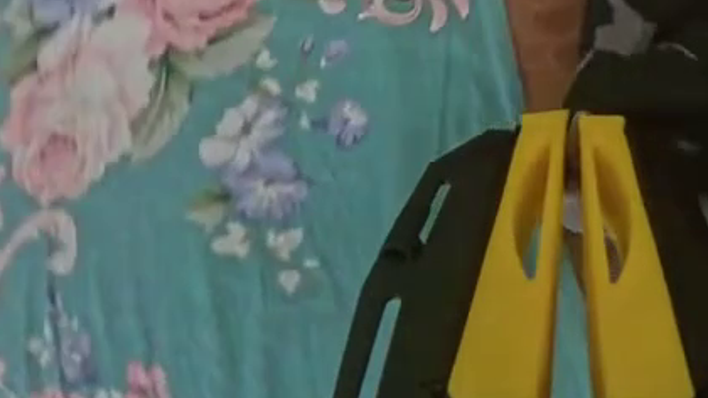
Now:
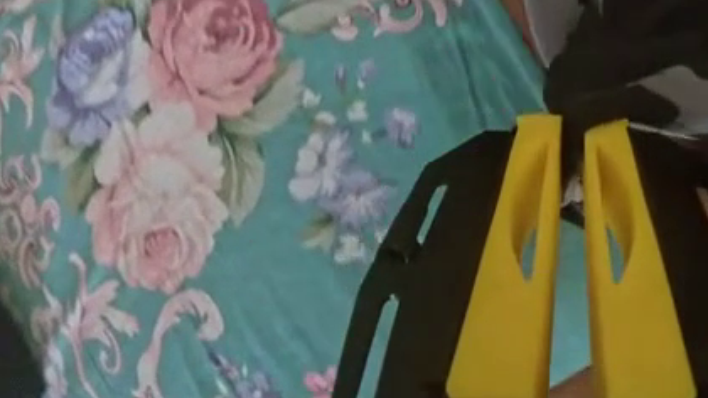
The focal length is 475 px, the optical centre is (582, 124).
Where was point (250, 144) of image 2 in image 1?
[184, 84]
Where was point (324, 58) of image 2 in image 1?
[298, 24]
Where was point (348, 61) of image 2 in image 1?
[319, 35]
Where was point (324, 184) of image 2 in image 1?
[237, 156]
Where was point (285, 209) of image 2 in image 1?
[186, 168]
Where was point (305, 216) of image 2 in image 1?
[203, 184]
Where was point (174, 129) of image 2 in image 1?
[124, 41]
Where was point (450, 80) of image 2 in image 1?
[422, 90]
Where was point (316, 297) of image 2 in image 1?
[176, 280]
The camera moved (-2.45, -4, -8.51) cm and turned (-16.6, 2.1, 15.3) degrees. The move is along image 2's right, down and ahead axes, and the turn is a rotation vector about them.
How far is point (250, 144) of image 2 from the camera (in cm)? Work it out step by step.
In image 1: (184, 84)
Lens distortion: too large to triangulate
Estimated depth: about 32.4 cm
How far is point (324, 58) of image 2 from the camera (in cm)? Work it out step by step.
In image 1: (298, 24)
Lens distortion: too large to triangulate
Estimated depth: about 34.4 cm
